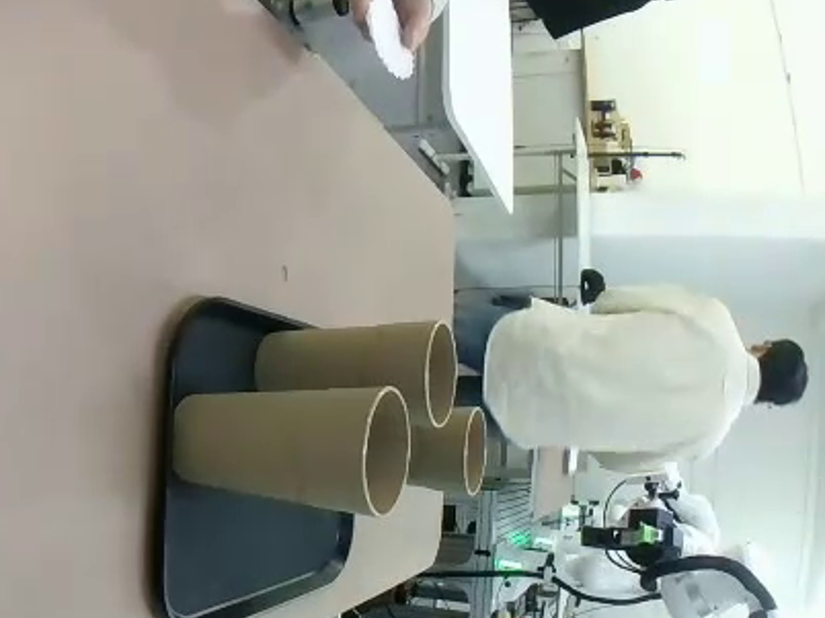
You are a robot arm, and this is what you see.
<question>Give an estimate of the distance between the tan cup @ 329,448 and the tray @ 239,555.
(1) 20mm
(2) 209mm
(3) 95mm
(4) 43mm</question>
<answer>2</answer>
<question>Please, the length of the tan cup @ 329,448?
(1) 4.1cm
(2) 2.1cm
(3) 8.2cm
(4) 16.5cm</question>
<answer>4</answer>
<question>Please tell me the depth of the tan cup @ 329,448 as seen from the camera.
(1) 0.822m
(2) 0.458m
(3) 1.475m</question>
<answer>2</answer>
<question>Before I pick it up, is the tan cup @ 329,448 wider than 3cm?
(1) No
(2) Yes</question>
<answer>2</answer>
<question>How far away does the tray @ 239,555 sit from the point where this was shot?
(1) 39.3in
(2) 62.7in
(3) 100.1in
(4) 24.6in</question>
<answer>4</answer>
